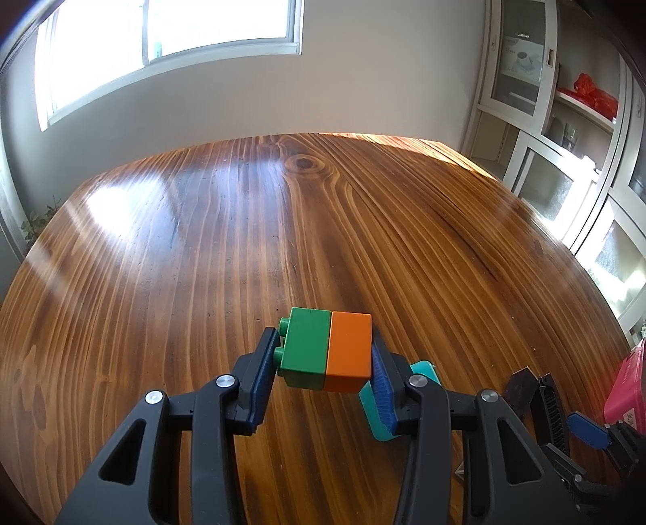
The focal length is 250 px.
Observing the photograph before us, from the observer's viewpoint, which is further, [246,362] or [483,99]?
[483,99]

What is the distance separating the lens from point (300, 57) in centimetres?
71.7

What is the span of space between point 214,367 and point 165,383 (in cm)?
3.8

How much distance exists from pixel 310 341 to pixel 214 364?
82mm

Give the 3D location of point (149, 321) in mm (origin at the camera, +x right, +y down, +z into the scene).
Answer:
(-133, 41, 159)

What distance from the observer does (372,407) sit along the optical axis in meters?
0.120

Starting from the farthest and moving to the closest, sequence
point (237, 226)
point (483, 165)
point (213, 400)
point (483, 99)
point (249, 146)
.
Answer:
point (483, 165)
point (483, 99)
point (249, 146)
point (237, 226)
point (213, 400)

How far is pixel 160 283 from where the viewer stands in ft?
0.610

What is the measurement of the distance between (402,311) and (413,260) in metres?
0.064

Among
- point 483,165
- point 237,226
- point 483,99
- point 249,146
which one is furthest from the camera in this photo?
point 483,165

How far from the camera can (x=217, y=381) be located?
75 millimetres

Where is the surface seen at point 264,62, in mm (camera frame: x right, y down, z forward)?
(-213, -811, 703)

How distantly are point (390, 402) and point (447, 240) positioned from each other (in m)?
0.230

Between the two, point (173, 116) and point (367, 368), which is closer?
point (367, 368)

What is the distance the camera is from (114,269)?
0.193 m

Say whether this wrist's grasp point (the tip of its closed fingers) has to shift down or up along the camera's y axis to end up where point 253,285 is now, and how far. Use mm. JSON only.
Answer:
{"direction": "up", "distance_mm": 22}

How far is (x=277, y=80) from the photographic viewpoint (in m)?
0.770

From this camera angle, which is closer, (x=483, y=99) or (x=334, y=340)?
(x=334, y=340)

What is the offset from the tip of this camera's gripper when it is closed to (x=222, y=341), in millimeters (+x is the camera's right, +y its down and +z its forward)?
(-66, 14, 25)

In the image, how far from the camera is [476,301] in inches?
7.52

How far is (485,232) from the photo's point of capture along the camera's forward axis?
0.271 m

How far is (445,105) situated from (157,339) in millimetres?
1447

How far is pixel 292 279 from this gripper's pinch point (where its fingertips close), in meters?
0.077

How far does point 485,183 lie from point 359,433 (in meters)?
0.509

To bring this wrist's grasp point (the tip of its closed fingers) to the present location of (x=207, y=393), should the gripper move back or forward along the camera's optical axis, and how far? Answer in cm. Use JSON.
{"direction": "back", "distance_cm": 6.2}

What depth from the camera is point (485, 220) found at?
0.294 metres

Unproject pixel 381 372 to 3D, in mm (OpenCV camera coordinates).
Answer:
(23, 39, 85)
